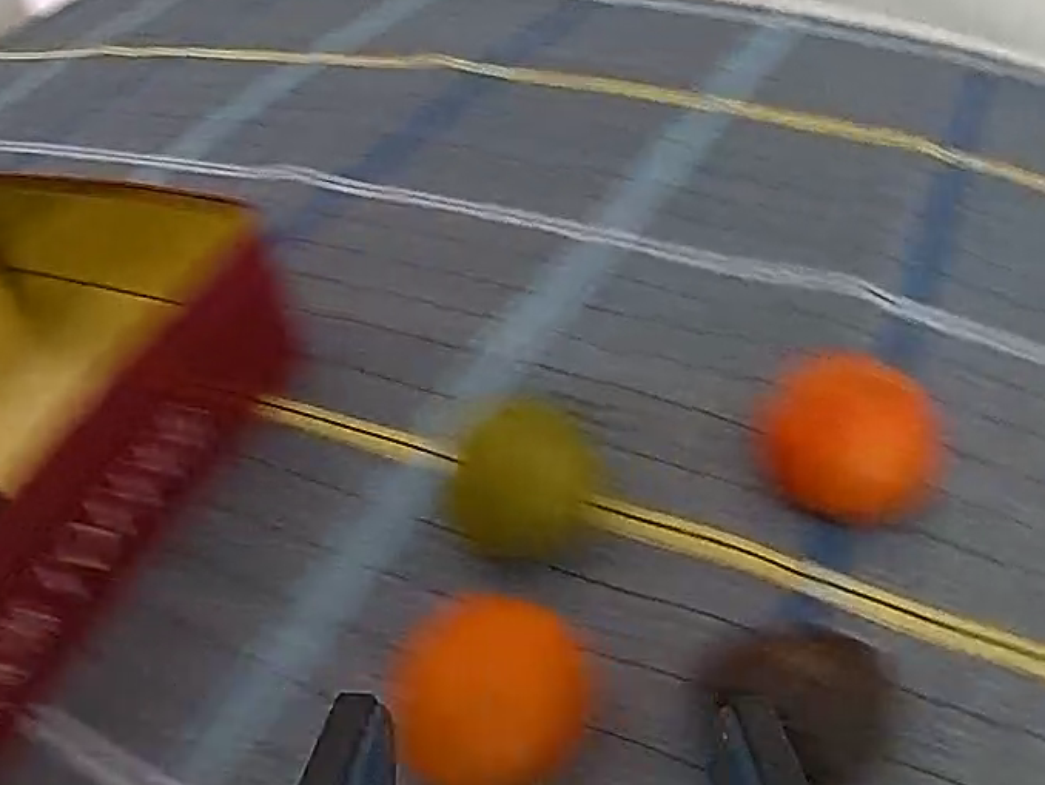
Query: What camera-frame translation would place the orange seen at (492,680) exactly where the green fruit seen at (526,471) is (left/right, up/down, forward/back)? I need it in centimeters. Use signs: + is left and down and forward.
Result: [-0.5, -3.8, 3.3]
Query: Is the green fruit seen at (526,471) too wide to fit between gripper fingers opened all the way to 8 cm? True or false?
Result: False.
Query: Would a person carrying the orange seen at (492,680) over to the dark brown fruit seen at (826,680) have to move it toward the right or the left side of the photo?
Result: right
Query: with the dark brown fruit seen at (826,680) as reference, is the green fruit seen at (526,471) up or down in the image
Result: up
